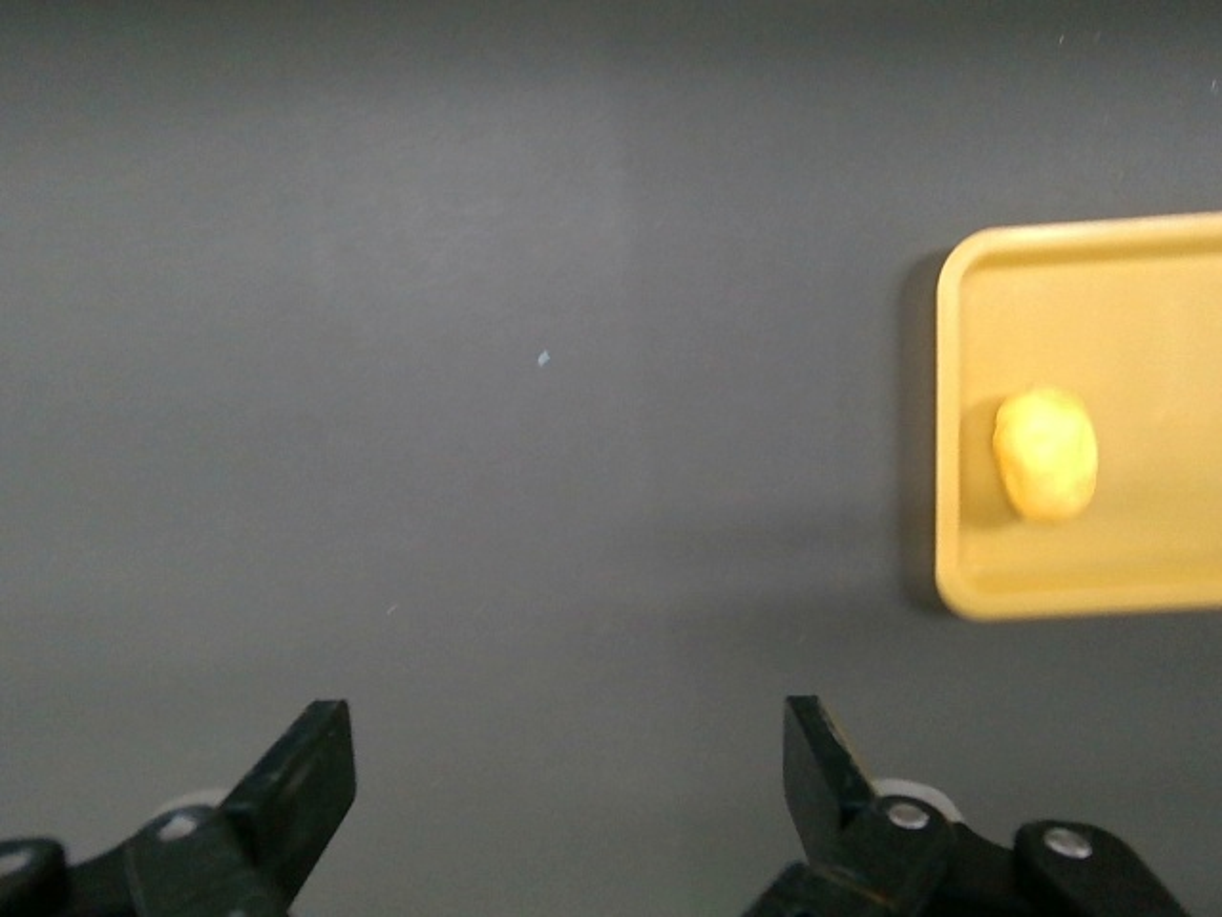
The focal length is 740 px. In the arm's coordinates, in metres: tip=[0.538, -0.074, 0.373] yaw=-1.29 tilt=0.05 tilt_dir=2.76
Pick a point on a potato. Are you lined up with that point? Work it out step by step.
Potato: at (1045, 451)
Where the gripper would land: (620, 483)
Gap right in the image ≈ 0.274 m
Gap up in the image ≈ 0.025 m
Image right, in the arm's axes = (cos(yaw), sin(yaw)) = (cos(-1.29), sin(-1.29)) = (0.277, -0.961)
Image up, in the arm's axes = (-sin(yaw), cos(yaw)) = (0.961, 0.277)
Move = gap right × image right + gap up × image up = 0.274 × (0.277, -0.961) + 0.025 × (0.961, 0.277) = (0.100, -0.256) m
Target = tip + move = (0.538, -0.074) + (0.100, -0.256) = (0.638, -0.330) m
Distance to move = √(0.100² + (-0.256)²) = 0.275 m
Lined up (within 0.02 m)? 0.275 ≥ 0.02, so no
